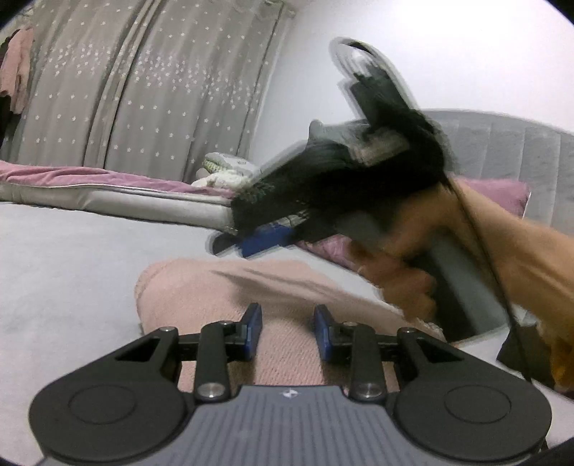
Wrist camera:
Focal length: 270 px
(1) Find how much deeper the point at (227, 162) is than the point at (417, 33) in this image. Use metres. Digits only.
Solution: 0.84
(2) How far does the camera sit from the point at (389, 291)? Use metres. Digits only.
Solution: 0.16
(3) If I'm looking through this camera, how far away is the point at (261, 105)? Use metres. Digits only.
Solution: 2.38
(4) What's the depth to the point at (476, 89)? Use metres. Digits only.
Solution: 0.81
(5) Quick one: the point at (182, 113) nearer the lens than the point at (256, 127)? Return a boolean.
Solution: true
